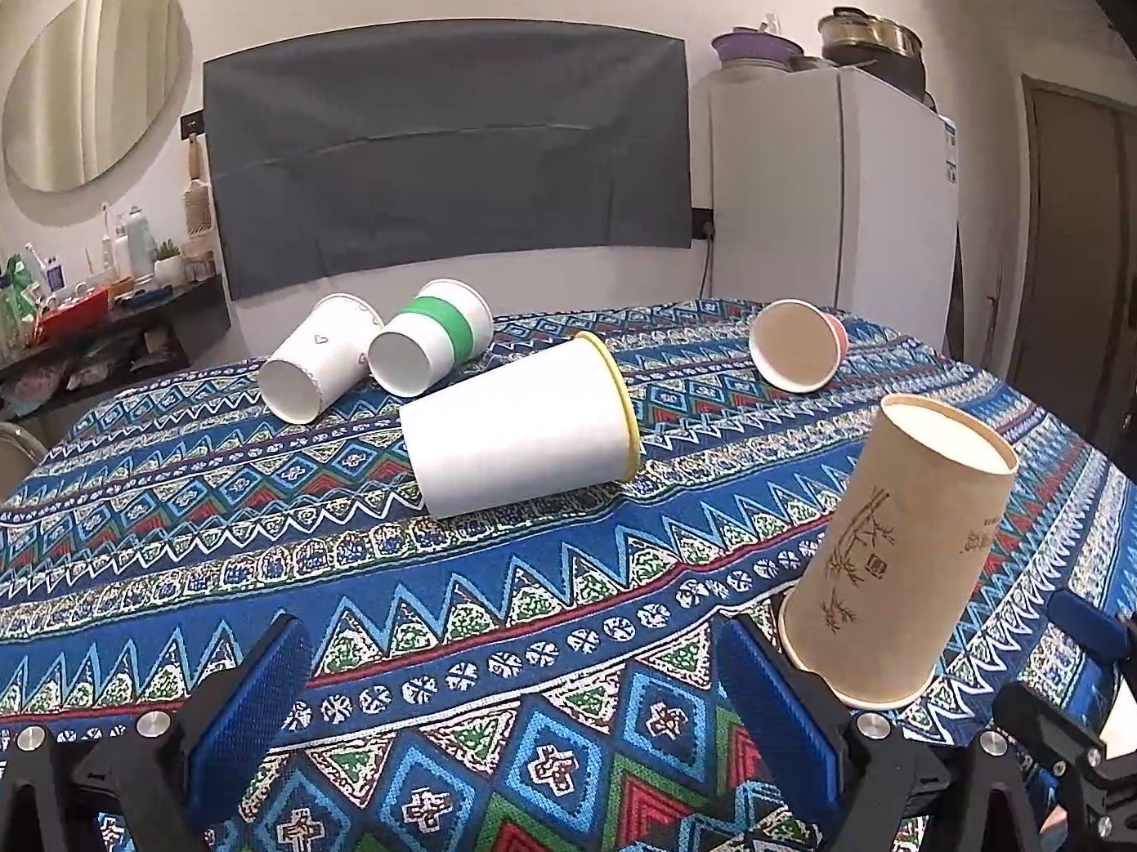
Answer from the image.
Which side of the photo is the fridge at (832, 171) on, right or left?
Answer:
right
To bring the tan paper cup at (796, 349) into the middle of the view after focusing on the white cup at (546, 422), should I tell the operator to pan right or left?
Answer:
right
Is the tan paper cup at (796, 349) the wrong answer to 'which is more to the right in this image, the tan paper cup at (796, 349) or the white cup at (546, 422)?'
Answer:
no
Applying a synthetic depth-of-field filter focused right near the lens, which would lose more detail, the tan paper cup at (796, 349) or the white cup at (546, 422)?
Answer:
the tan paper cup
